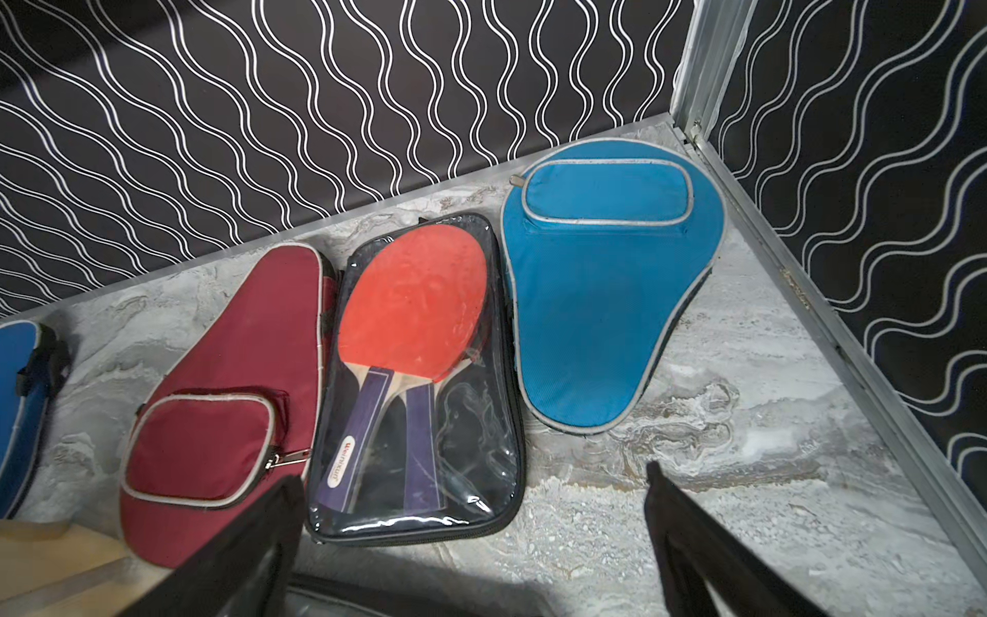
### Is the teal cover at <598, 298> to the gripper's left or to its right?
right

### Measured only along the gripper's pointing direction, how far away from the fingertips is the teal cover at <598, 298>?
0.191 m

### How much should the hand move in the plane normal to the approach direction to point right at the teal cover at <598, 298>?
right: 0.092 m, down: 0.034 m

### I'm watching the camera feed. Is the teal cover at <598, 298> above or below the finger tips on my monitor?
above

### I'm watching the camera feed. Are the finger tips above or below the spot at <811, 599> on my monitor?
above

